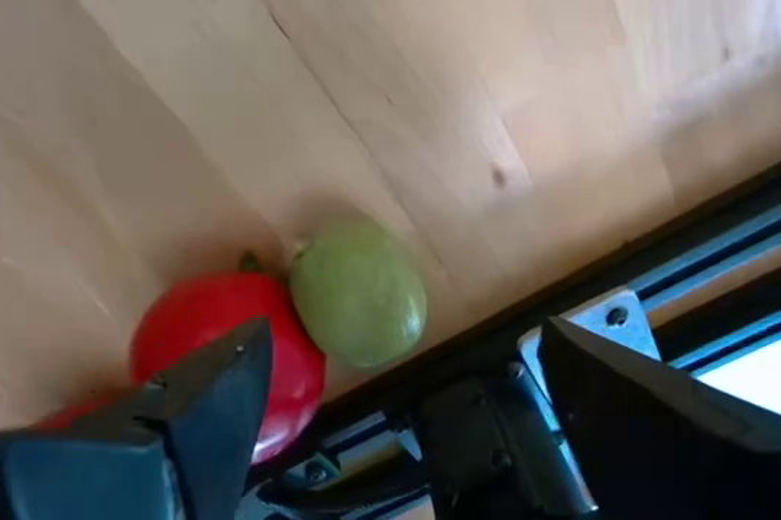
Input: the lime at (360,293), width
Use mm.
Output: 42 mm
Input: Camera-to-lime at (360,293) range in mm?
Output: 150 mm
